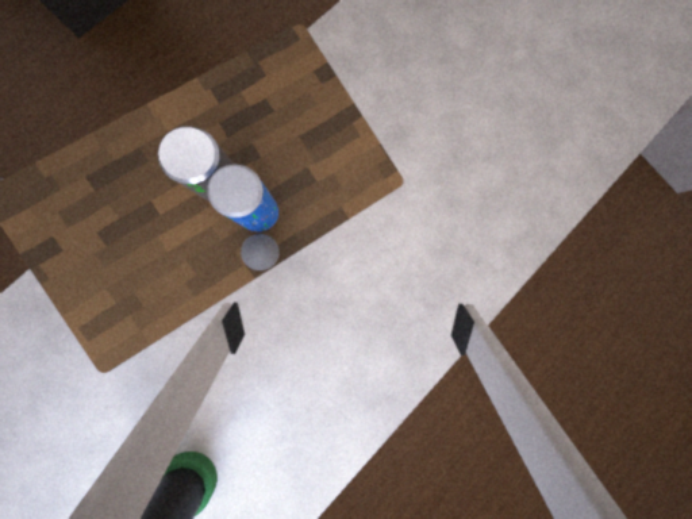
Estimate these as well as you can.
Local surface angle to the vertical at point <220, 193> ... 90 degrees
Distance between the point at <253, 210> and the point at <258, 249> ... 8 cm
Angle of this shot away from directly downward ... 6 degrees
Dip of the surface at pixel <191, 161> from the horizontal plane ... 0 degrees
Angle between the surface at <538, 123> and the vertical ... 90 degrees
